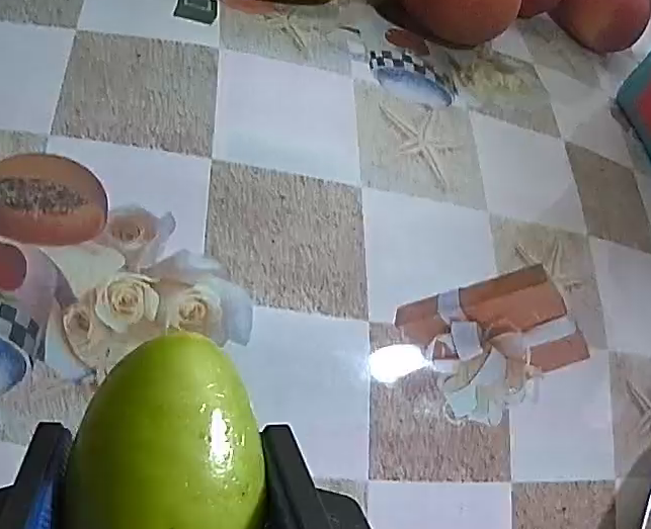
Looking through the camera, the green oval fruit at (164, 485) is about 86 mm away.
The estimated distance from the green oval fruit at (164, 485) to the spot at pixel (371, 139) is 224 mm.
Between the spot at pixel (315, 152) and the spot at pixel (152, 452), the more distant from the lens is the spot at pixel (315, 152).
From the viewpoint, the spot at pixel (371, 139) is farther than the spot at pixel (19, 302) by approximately 88 mm.
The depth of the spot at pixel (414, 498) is 223 mm.
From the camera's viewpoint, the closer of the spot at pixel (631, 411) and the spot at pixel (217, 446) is the spot at pixel (217, 446).
